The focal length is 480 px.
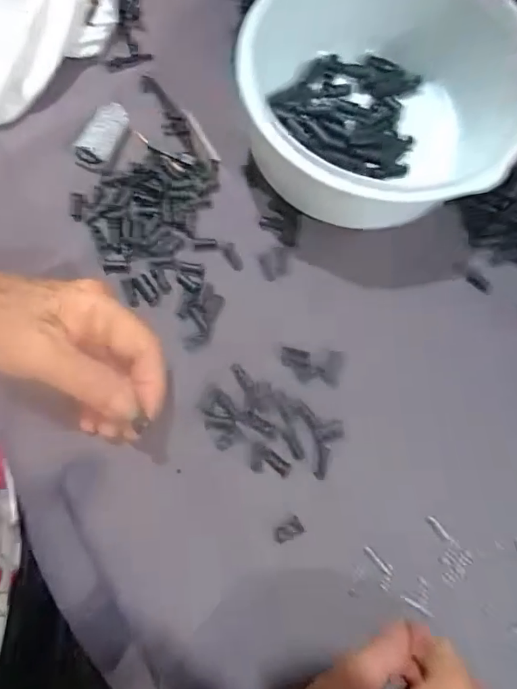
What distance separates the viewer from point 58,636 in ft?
1.08

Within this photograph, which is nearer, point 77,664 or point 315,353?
point 315,353

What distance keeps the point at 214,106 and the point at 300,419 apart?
21.9cm

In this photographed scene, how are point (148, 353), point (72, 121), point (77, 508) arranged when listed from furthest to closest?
point (72, 121), point (77, 508), point (148, 353)

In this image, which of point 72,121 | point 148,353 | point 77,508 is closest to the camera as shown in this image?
point 148,353

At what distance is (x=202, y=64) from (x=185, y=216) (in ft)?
0.39

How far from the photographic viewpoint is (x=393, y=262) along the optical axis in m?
0.32

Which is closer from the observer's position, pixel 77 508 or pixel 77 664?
pixel 77 508

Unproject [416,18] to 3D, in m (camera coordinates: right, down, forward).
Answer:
(0.100, -0.210, 0.302)

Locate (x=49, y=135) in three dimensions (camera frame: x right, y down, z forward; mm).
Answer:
(-148, -147, 312)

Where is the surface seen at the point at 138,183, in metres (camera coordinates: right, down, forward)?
(-0.082, -0.110, 0.309)

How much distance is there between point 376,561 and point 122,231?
9.63 inches

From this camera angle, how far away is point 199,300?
0.30 m

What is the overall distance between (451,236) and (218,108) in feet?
0.58

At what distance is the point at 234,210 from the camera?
0.31m

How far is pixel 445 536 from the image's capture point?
0.967ft

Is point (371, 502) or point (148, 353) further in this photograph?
point (371, 502)

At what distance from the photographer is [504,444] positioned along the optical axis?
0.31 meters

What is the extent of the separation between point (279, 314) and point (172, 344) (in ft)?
0.23

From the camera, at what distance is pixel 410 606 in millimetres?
285

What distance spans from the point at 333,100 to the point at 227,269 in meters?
0.14

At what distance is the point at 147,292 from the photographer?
297 mm

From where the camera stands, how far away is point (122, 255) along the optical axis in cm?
30.2
